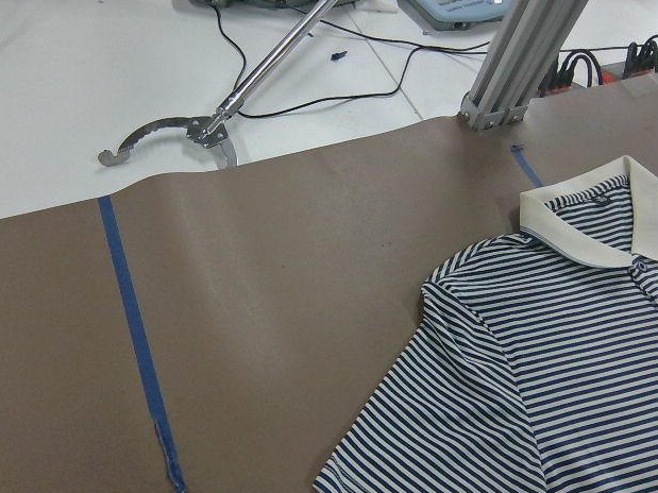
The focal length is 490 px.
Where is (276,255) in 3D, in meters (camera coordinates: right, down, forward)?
(-0.044, 0.008, 0.414)

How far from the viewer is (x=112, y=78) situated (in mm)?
654

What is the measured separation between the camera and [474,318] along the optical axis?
395mm

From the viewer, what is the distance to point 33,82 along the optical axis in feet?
2.075

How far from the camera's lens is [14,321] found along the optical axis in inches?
14.04

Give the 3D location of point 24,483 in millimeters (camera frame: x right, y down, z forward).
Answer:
(-188, 147, 303)

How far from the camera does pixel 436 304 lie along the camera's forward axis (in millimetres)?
402

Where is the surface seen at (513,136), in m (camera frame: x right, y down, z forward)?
(0.199, -0.118, 0.532)

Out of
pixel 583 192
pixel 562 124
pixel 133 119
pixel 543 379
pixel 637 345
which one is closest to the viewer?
pixel 543 379

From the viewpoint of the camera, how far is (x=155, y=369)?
1.151 ft

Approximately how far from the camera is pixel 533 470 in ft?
1.113

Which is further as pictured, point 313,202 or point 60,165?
point 60,165

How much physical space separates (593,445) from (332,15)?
0.699 m

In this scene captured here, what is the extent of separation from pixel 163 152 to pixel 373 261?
0.318 meters

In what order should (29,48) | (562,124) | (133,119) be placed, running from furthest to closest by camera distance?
(29,48) → (133,119) → (562,124)

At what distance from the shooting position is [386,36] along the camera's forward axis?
0.781m

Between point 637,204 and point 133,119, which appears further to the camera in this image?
point 133,119

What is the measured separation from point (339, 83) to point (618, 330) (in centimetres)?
48.1

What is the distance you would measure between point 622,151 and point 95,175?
0.592m

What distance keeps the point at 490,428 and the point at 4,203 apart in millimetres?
526

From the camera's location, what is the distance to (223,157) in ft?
1.956

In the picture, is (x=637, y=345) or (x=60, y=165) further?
(x=60, y=165)

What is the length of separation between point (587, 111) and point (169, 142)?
0.495 metres
